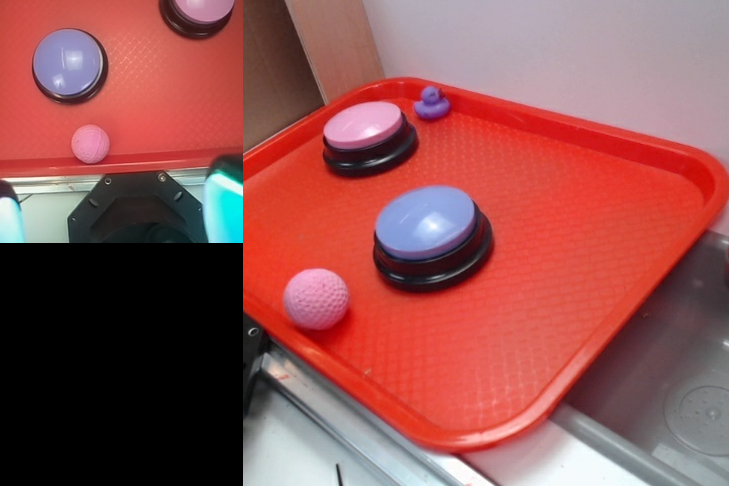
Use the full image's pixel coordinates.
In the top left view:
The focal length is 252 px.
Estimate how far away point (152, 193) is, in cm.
27.0
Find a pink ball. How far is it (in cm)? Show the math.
Pixel: (90, 143)
Edge pixels: (90, 124), (90, 163)
Apparent size = 163 - 124 = 39 px
Real size ≈ 4.0 cm
Depth = focal length · real size / apparent size = 252 · 4.0 / 39 = 25.8 cm
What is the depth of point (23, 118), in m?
0.29
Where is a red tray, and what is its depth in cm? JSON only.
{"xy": [129, 109], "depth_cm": 29.1}
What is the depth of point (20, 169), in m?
0.27
